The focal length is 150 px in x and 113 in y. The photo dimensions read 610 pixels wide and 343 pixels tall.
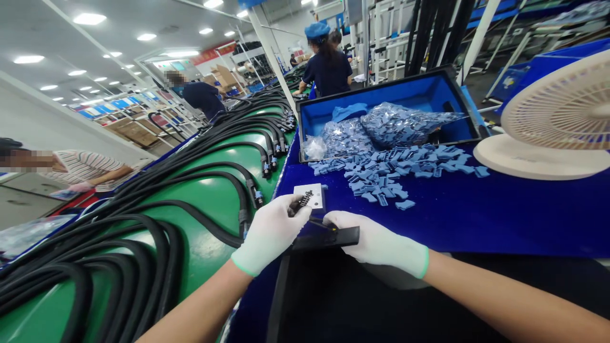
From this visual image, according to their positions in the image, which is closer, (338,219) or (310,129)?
(338,219)

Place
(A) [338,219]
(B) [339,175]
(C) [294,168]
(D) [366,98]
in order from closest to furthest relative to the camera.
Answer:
(A) [338,219] < (B) [339,175] < (C) [294,168] < (D) [366,98]

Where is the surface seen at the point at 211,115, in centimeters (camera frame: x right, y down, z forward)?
(-140.5, -105.8, 214.1)

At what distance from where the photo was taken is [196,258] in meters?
0.489

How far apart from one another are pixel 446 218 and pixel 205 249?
71.6 centimetres

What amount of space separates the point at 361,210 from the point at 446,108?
0.650 m

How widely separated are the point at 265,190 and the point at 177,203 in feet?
1.569

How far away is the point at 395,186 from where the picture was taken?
0.424 meters

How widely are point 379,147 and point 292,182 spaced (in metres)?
0.450

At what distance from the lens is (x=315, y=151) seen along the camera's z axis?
638 mm

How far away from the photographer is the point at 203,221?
602 millimetres

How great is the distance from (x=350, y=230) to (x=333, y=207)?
203mm

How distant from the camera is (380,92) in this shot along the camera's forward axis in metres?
0.690

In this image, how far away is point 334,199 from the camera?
464 mm

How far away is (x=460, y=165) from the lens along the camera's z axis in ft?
1.394

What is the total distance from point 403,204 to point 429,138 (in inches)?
18.06

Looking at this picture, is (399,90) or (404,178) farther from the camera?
(399,90)

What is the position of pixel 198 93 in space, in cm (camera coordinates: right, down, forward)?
(-137.0, -126.2, 183.5)

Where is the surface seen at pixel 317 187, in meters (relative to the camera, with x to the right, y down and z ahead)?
(0.024, 0.066, 0.448)

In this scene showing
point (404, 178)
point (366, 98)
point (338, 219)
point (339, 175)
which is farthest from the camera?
point (366, 98)

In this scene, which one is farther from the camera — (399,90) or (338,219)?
(399,90)

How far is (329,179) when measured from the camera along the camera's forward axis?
531 mm

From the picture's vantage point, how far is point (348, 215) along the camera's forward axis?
28.1 centimetres
